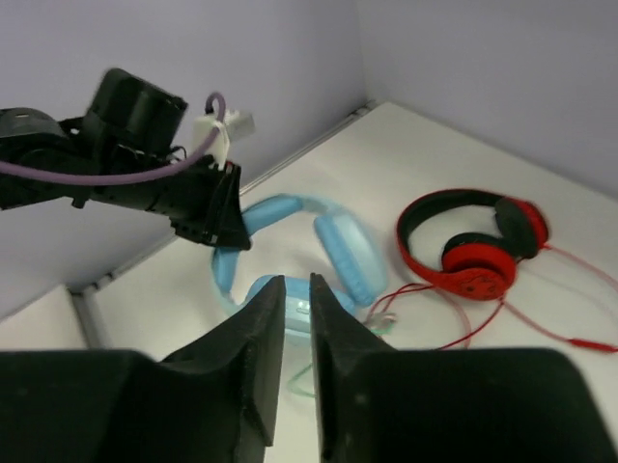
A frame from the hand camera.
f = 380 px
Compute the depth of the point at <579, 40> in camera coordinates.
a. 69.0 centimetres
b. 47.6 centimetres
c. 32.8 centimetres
b

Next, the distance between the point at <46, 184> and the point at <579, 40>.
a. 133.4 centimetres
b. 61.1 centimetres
b

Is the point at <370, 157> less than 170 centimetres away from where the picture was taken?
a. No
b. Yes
b

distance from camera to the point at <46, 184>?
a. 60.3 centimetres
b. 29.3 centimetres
b

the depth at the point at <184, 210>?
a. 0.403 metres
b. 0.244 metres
a

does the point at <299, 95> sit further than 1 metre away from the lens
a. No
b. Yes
a

